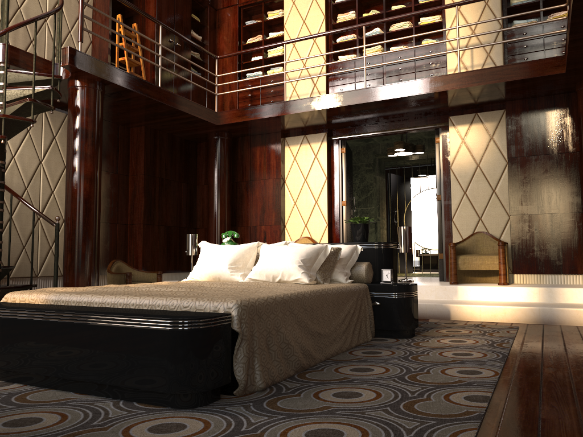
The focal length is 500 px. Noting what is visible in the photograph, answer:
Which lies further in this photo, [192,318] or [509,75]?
[509,75]

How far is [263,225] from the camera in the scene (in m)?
6.61

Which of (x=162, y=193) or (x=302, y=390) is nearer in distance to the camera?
(x=302, y=390)

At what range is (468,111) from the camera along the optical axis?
18.6 ft

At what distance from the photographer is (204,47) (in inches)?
284

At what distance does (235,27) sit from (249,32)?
28cm

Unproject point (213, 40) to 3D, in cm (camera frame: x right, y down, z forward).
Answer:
(-112, -257, 727)

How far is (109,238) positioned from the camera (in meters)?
5.97

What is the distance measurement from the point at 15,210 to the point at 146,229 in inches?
62.1

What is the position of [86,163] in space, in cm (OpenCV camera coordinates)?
(-186, -50, 458)

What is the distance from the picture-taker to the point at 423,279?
6369 mm

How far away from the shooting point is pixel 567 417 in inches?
66.9

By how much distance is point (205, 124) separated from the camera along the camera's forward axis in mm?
6228

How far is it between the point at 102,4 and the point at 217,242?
312 centimetres

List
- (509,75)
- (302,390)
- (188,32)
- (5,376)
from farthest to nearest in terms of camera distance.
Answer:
(188,32) > (509,75) > (5,376) > (302,390)

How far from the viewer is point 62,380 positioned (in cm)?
206

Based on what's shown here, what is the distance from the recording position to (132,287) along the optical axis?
2625mm

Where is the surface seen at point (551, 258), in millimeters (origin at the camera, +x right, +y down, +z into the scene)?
(2616, 397, 5070)

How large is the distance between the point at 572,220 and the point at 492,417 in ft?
13.0

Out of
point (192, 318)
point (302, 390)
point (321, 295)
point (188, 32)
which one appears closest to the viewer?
point (192, 318)

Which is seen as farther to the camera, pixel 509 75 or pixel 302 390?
pixel 509 75

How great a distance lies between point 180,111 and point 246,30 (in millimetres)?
2342

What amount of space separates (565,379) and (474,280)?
10.6 feet
